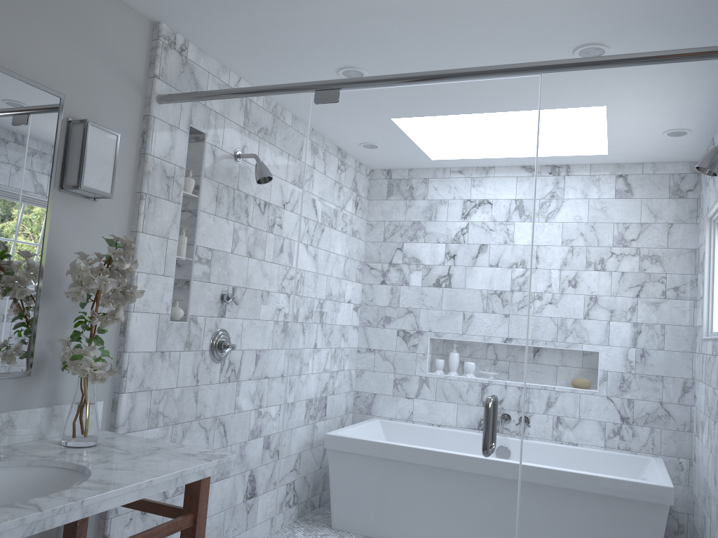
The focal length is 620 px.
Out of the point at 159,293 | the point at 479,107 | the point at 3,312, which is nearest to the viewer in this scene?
the point at 3,312

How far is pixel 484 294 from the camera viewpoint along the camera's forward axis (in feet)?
20.8

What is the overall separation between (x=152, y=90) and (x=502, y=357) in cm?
444

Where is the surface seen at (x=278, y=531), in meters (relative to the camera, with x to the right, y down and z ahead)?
(-0.65, 2.12, 5.01)

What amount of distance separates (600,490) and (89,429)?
12.7 ft

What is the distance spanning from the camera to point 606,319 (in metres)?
5.99

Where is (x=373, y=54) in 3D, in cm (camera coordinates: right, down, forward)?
(6, -95, 276)

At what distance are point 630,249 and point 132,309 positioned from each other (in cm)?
530

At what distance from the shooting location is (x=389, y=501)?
16.0 feet

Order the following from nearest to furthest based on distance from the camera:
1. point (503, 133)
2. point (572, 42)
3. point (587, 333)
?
point (572, 42) < point (587, 333) < point (503, 133)

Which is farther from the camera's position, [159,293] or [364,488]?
[159,293]

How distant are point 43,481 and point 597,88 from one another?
5.87 meters

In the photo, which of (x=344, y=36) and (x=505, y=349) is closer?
(x=344, y=36)

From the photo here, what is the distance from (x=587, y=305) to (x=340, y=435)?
2.75 m

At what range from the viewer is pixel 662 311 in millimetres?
5969

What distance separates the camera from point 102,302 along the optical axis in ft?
7.07

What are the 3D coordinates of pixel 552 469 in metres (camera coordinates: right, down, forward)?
(1.47, 1.52, 4.72)

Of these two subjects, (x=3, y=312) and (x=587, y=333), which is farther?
(x=587, y=333)

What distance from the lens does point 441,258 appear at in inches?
262

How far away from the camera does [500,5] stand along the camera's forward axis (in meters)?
2.26

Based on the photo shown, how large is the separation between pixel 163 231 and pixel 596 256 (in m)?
4.27

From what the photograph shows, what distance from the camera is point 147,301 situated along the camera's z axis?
542 cm

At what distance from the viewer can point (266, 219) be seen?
6194 millimetres
